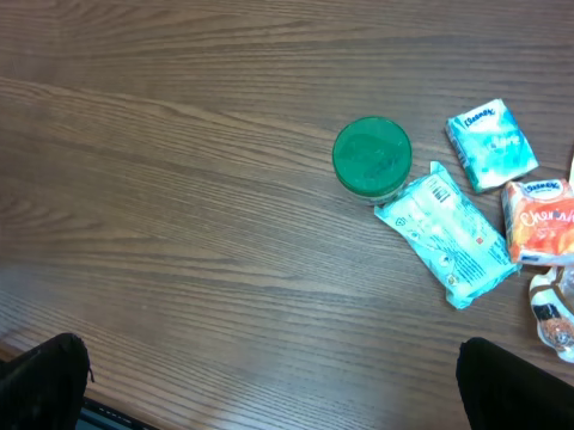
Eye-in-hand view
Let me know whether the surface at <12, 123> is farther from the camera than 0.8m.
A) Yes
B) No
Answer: B
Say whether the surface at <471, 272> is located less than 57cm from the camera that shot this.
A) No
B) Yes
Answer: B
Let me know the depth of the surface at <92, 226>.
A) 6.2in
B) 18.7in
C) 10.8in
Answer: B
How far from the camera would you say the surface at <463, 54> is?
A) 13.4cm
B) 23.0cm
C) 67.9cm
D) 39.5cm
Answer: D
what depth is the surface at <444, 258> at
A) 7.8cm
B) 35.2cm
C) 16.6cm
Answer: B
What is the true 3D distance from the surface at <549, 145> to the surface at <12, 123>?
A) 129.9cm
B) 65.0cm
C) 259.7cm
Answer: B
